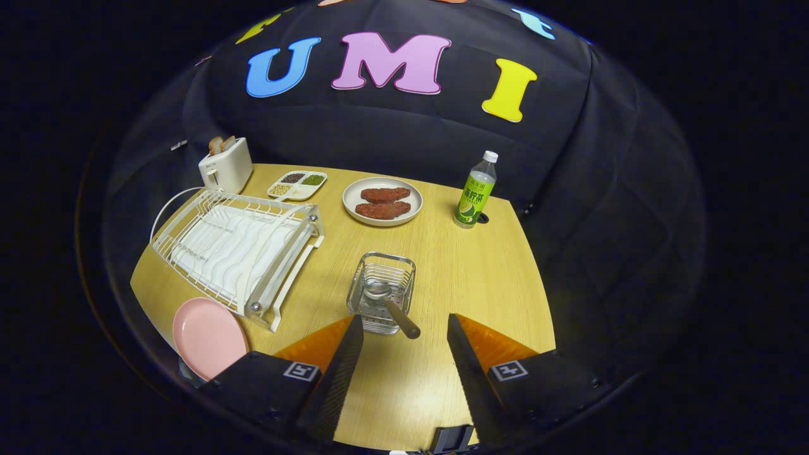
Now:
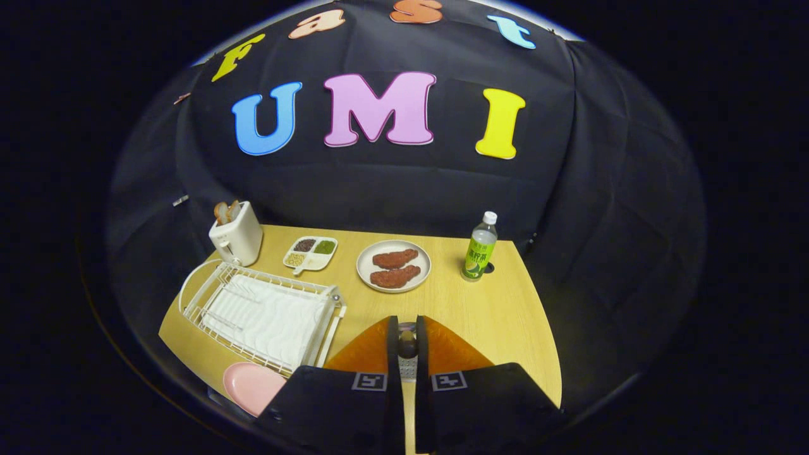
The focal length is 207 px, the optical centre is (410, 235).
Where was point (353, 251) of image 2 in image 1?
[342, 184]
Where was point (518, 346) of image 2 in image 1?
[511, 304]
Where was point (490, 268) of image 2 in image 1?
[485, 219]
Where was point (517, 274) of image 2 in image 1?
[512, 231]
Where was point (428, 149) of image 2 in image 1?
[434, 99]
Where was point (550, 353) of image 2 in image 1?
[544, 321]
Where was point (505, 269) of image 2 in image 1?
[501, 224]
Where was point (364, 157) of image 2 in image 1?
[369, 101]
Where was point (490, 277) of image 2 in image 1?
[484, 227]
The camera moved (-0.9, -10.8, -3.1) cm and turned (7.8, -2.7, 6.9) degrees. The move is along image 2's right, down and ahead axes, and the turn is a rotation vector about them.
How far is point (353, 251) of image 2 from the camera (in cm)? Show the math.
Same point in image 1: (342, 184)
Lens distortion: too large to triangulate
Depth by eye: about 60.9 cm
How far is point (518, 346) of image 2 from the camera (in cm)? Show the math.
Same point in image 1: (511, 304)
Lens distortion: too large to triangulate
Depth by eye: about 33.8 cm
